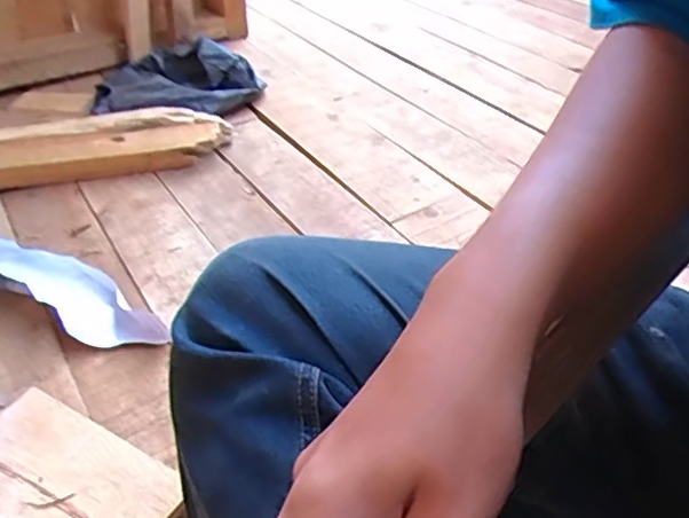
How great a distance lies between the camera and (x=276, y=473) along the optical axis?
1.036 ft

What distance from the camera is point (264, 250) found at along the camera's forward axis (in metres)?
0.390

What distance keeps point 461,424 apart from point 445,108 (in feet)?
2.768

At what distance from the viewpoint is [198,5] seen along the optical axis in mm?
1227

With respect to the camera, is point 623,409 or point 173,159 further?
point 173,159

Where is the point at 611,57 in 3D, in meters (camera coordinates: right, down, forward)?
(0.121, -0.091, 0.312)

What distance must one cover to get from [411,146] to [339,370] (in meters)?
0.626

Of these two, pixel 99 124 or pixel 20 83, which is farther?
pixel 20 83

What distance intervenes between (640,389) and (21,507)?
41.3cm

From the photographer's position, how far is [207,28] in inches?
47.99

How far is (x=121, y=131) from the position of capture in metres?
0.907

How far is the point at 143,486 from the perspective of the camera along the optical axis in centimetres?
49.3

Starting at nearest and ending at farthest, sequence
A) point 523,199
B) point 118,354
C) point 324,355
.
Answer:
point 523,199 < point 324,355 < point 118,354

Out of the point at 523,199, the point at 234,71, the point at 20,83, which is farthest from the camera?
the point at 20,83

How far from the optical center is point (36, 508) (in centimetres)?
48.0

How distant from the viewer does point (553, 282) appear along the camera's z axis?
0.246m

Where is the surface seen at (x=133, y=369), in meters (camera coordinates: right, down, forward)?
(-0.187, 0.098, 0.609)

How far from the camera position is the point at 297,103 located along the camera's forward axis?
1027mm

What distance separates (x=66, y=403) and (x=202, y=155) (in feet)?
1.425

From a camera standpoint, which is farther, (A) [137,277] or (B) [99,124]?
(B) [99,124]

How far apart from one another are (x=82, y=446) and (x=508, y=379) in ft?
1.305

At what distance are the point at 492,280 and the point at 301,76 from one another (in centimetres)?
98.5

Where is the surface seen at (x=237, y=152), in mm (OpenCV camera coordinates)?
(-146, -144, 936)
